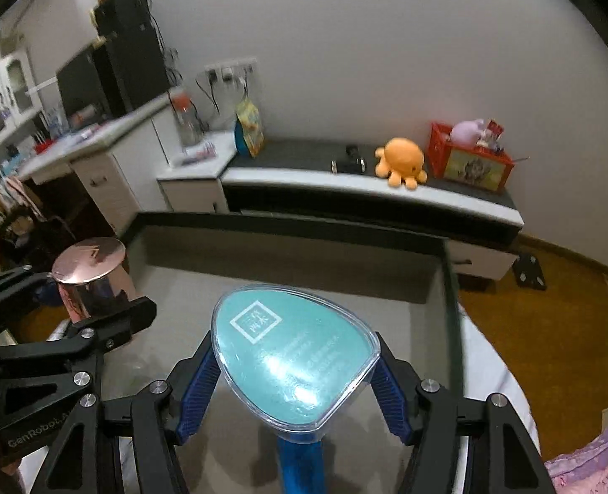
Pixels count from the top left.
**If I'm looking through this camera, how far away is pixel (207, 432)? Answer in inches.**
5.3 in

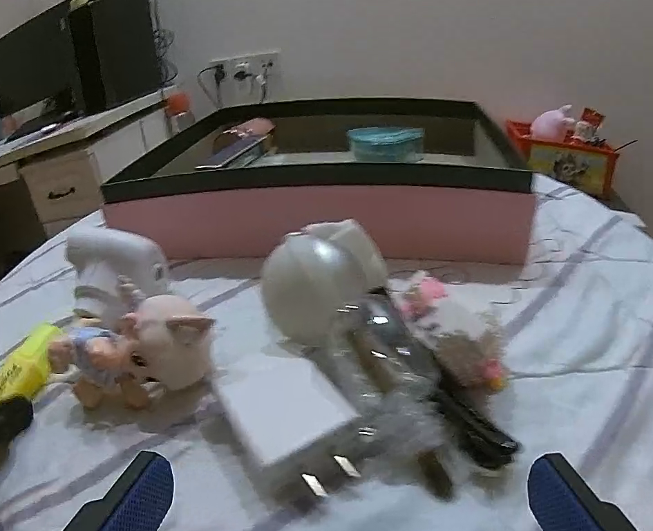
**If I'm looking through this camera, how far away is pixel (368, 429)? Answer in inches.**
5.4 in

